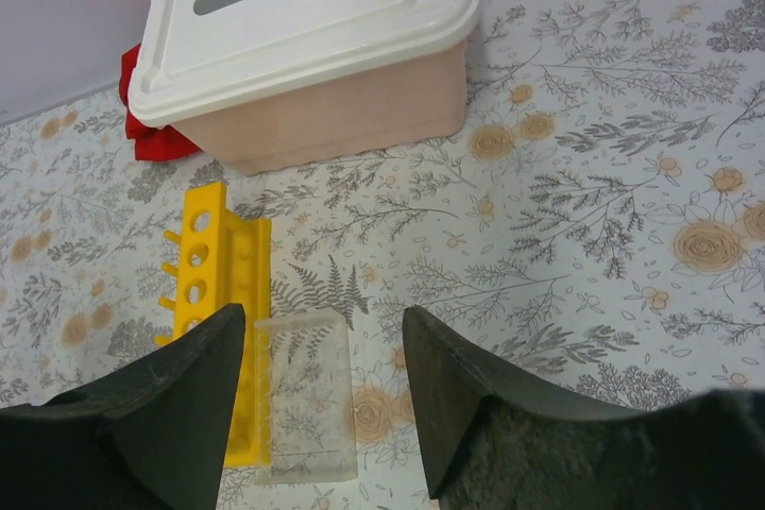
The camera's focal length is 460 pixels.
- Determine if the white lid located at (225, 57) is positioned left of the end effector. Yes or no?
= yes
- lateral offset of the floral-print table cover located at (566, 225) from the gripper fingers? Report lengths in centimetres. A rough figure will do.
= 20 to the right
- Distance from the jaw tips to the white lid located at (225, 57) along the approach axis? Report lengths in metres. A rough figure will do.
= 0.27
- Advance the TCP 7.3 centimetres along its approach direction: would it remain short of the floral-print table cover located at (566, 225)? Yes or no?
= yes
